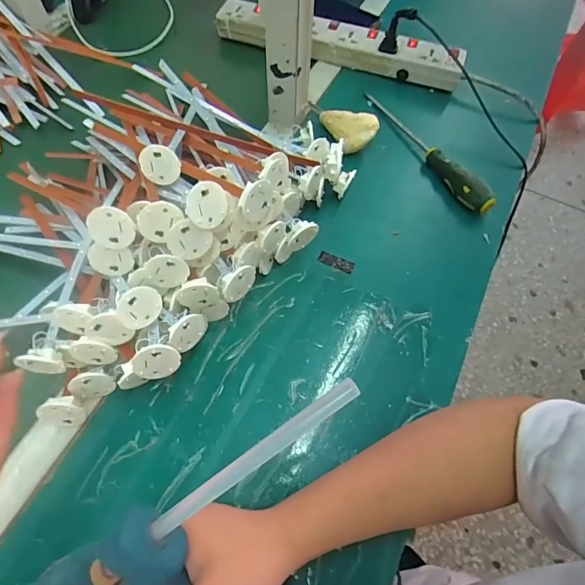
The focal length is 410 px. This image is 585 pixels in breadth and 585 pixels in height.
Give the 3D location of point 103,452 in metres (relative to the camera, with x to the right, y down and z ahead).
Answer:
(-0.170, 0.144, 0.370)

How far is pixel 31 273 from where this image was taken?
1.587 feet

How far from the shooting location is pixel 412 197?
1.748ft

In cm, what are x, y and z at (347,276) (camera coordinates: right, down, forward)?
(6.3, -1.9, 46.7)

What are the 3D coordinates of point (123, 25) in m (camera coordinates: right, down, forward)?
(-0.291, -0.459, 0.706)

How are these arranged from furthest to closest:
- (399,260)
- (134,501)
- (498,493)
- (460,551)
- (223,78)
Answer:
(460,551) > (223,78) > (399,260) > (134,501) > (498,493)

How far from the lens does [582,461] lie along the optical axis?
0.862 ft

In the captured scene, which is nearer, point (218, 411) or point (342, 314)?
point (218, 411)

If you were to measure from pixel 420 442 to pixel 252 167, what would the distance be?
32.0 cm

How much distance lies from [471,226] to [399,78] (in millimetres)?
279

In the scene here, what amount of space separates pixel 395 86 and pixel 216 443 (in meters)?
0.58

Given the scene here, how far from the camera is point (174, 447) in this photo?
0.37m

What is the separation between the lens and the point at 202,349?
1.378 ft

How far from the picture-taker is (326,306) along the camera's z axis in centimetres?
44.9

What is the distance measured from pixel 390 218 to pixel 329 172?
0.337 ft

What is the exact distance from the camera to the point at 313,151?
0.48 metres

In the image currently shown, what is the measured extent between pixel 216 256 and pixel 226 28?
0.48 m

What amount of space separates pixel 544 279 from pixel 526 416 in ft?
4.14

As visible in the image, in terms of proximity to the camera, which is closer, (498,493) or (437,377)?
(498,493)

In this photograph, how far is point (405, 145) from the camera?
0.57 meters

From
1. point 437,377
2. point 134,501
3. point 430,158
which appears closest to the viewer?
point 134,501

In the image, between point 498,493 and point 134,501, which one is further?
point 134,501

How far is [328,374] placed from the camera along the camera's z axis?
0.41 meters
